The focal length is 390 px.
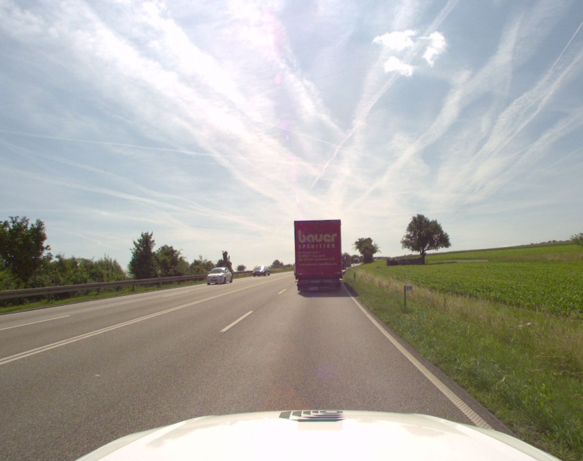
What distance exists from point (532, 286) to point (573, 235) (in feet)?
146

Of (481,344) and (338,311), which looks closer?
(481,344)

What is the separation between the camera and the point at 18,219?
2198 cm

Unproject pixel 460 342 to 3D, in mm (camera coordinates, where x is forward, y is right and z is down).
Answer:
(6731, 3025, 1976)

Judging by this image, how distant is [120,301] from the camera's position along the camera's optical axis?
65.2 ft

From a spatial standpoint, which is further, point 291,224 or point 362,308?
point 291,224

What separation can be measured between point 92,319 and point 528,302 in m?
16.7

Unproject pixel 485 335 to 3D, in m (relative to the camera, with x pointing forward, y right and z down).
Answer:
(7.83, 4.03, 2.16)

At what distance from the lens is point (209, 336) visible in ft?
27.8

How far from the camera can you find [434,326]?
8420 mm

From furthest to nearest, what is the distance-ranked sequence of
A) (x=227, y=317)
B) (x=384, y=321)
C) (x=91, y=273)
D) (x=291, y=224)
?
(x=91, y=273)
(x=291, y=224)
(x=227, y=317)
(x=384, y=321)

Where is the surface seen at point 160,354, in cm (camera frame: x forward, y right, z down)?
(679, -230, 216)

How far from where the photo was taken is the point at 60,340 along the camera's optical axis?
28.4 feet

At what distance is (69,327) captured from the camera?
34.9 feet

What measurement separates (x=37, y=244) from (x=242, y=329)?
18.6 m

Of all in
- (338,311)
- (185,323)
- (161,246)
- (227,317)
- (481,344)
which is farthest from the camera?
(161,246)

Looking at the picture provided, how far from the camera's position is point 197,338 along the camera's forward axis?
8242 mm

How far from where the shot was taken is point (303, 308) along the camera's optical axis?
13.5 meters

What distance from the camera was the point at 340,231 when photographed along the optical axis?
67.6ft

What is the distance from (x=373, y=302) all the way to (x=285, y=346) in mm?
8191

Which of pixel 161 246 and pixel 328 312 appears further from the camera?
pixel 161 246

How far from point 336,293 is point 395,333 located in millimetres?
11702

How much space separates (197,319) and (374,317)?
16.8ft
